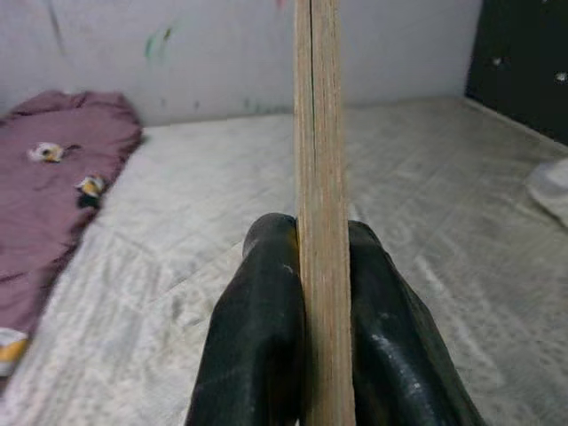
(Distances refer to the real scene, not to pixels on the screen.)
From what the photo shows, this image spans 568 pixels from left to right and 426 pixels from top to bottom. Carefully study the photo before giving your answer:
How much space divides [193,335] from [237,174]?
49.6 centimetres

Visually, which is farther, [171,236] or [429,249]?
[171,236]

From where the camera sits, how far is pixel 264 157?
1.01 metres

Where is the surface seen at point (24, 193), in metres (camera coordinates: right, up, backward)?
(-0.627, 0.049, -0.865)

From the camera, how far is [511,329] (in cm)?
48.5

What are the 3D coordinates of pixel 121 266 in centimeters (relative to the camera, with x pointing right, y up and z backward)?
(-29.8, -9.7, -65.4)

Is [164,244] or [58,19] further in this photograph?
[58,19]

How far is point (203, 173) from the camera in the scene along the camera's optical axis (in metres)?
0.94

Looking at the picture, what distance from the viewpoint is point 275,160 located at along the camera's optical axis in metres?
0.98

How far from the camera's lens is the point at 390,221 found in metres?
0.71

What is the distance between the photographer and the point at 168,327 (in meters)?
0.53

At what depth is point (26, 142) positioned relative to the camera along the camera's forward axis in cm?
105.4

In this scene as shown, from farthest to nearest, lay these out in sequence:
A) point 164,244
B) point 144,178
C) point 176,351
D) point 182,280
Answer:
point 144,178 → point 164,244 → point 182,280 → point 176,351

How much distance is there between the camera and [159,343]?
19.96 inches

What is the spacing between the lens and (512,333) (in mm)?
480

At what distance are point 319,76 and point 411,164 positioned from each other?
89.9cm

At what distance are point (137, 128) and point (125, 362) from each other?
0.84m

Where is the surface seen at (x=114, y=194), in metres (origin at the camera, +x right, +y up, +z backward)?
(-0.420, 0.045, -0.882)

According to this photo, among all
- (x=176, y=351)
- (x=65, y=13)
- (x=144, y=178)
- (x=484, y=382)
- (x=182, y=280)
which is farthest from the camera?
(x=65, y=13)

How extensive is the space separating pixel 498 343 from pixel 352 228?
0.49 meters

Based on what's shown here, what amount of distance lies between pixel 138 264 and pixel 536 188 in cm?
77.4

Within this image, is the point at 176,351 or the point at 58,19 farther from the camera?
the point at 58,19

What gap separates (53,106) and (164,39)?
423mm
